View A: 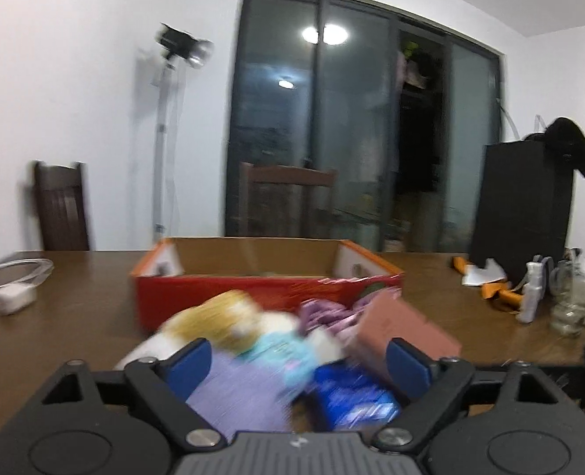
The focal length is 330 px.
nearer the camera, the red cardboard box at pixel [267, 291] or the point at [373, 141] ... The red cardboard box at pixel [267, 291].
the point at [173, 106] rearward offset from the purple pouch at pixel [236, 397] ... 1.59 m.
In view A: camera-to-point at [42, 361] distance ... 0.25 m.
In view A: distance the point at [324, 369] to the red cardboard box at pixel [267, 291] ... 0.13 m.
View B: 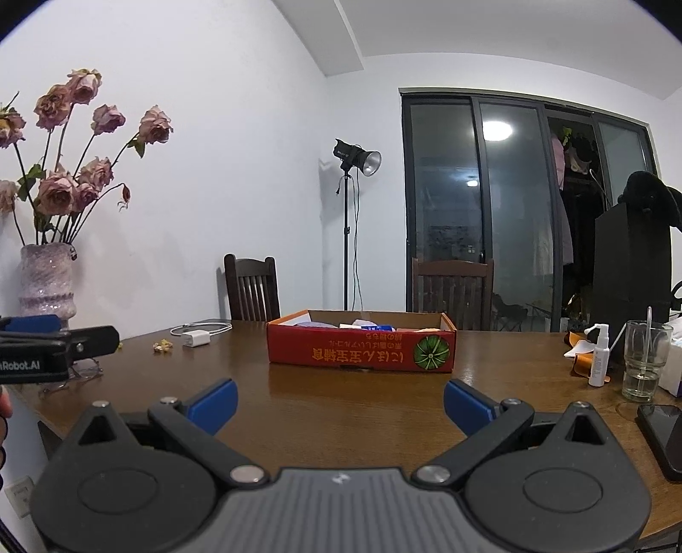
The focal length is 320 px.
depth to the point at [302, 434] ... 0.30 m.
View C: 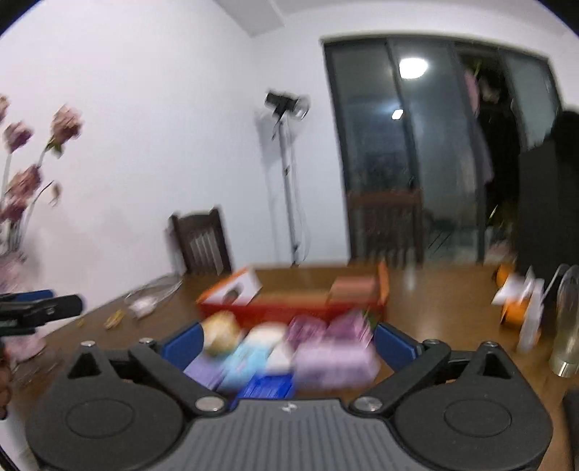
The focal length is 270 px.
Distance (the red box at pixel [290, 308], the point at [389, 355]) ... 0.30 m.
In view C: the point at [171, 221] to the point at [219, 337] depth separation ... 0.65 m.
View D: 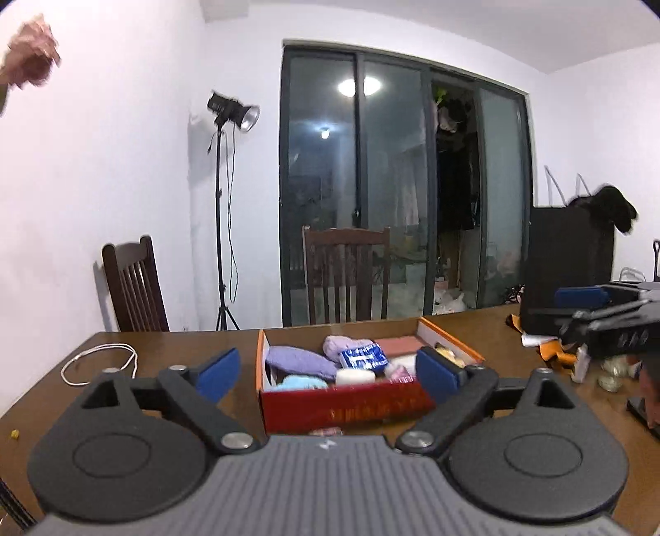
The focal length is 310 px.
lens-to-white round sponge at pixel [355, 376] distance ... 0.44 m.
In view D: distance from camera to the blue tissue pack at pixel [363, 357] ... 0.51 m.
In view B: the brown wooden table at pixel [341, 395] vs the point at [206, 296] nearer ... The brown wooden table at pixel [341, 395].
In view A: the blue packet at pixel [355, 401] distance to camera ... 0.22 m.
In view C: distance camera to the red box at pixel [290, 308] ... 0.41 m.
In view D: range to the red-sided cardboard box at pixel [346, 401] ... 0.36 m.
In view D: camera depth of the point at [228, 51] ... 1.63 m.
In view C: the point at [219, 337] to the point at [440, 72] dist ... 2.43 m.
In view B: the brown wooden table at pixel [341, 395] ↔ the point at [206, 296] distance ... 0.81 m.
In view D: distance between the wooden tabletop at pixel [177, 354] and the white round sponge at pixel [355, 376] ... 0.38 m.
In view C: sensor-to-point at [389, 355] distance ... 0.11 m.
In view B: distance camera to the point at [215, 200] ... 1.06 m.
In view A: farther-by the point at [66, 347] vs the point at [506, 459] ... 0.24 m.
